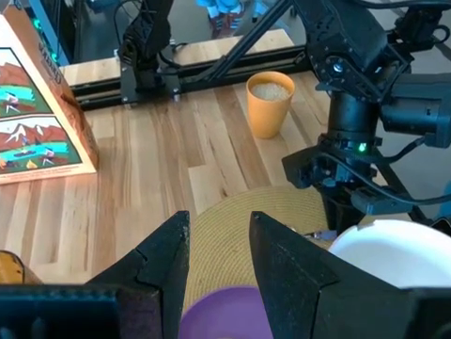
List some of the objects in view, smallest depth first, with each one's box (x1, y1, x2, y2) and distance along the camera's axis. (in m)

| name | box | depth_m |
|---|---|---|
| purple plate | [179, 286, 272, 339] | 0.387 |
| round woven placemat | [184, 186, 327, 310] | 0.443 |
| orange cup | [246, 72, 295, 138] | 0.526 |

